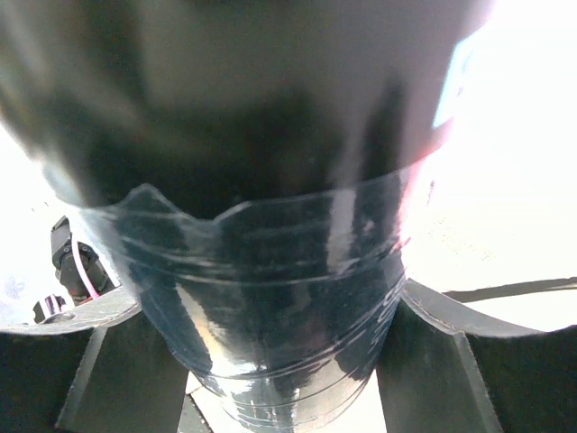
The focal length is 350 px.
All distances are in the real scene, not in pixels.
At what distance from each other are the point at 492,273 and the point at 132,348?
2.199 feet

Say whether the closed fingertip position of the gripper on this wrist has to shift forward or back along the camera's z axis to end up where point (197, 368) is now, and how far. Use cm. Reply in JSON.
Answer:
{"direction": "back", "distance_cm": 5.7}

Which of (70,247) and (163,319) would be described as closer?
(163,319)

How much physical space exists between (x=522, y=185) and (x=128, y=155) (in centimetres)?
85.4

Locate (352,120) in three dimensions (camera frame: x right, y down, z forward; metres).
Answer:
(0.008, -0.013, 0.048)

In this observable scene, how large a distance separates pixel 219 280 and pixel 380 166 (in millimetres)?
33

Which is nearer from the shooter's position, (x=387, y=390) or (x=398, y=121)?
(x=398, y=121)

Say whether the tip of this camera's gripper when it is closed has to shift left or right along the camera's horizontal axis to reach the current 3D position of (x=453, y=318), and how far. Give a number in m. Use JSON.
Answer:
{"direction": "right", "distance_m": 0.039}

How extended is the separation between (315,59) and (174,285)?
4.6 cm

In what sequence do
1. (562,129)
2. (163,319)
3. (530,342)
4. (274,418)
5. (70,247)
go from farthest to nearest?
1. (562,129)
2. (70,247)
3. (274,418)
4. (163,319)
5. (530,342)

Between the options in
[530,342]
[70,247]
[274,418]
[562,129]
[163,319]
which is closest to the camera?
[530,342]

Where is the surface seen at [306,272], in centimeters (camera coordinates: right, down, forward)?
(0.3, 1.0, 6.3)

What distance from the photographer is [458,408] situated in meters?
0.069

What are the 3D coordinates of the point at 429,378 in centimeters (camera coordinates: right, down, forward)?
(3.2, 3.7, 7.9)

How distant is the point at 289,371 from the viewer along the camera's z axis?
8.5 cm

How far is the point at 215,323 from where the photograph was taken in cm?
7.1

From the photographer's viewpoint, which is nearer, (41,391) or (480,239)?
(41,391)

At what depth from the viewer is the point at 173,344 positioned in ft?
0.287

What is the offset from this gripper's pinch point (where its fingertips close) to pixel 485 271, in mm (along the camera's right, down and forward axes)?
(349, 79, 472)

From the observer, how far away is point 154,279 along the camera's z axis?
65 millimetres

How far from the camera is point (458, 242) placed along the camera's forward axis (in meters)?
0.667

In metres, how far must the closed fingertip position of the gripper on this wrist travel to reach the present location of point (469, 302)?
0.533

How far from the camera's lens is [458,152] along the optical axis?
0.810 metres

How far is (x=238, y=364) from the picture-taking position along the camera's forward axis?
3.26 inches

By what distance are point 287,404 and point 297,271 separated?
2.20 inches

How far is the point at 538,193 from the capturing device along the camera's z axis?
71.4 centimetres

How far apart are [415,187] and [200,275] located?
0.133 ft
